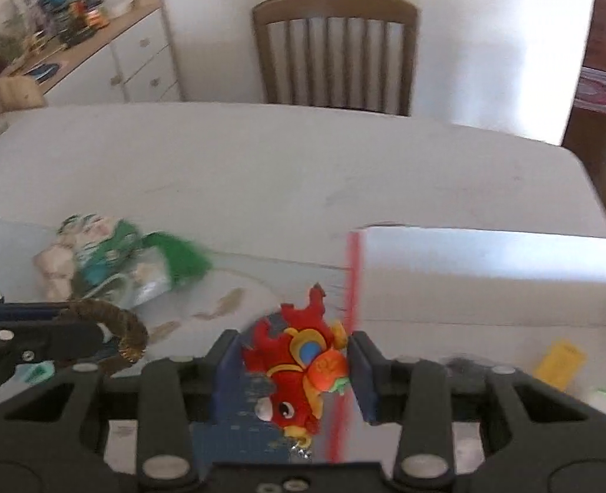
sensor-to-green tassel @ x=179, y=259 distance - 40cm
d_depth(the point at x=585, y=65, the point at x=500, y=27) - 130cm
the yellow card @ x=560, y=361 camera range - 29cm
